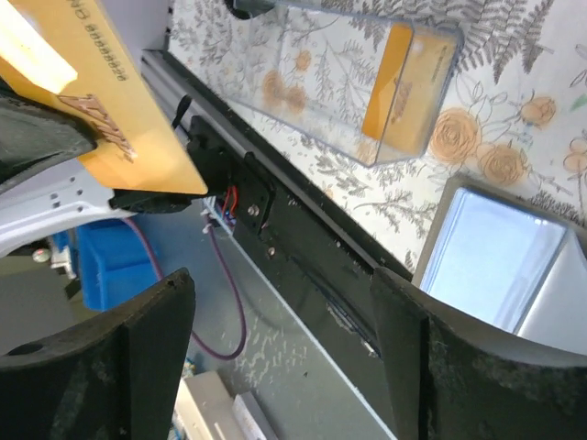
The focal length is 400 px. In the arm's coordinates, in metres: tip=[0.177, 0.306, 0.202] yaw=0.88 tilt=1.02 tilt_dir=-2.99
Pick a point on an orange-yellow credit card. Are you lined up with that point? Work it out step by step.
Orange-yellow credit card: pixel (401, 116)
Going straight down, the gripper lands at: (497, 203)
Offset right in the picture ≈ -0.082 m
Offset up in the picture ≈ 0.055 m
Picture right, in the arm's axes = (cos(yaw), sin(yaw)) = (cos(0.88), sin(0.88)) = (0.637, 0.771)
Picture up, in the arm's axes = (-sin(yaw), cos(yaw)) = (-0.771, 0.637)
Move = offset right × picture right + offset up × picture up = -0.082 × (0.637, 0.771) + 0.055 × (-0.771, 0.637) = (-0.095, -0.028) m
New position = tip + move = (0.177, 0.306) + (-0.095, -0.028) = (0.082, 0.278) m
Length of the move = √((-0.095)² + (-0.028)²) = 0.099 m
Lined up (within 0.02 m)? 0.099 ≥ 0.02, so no
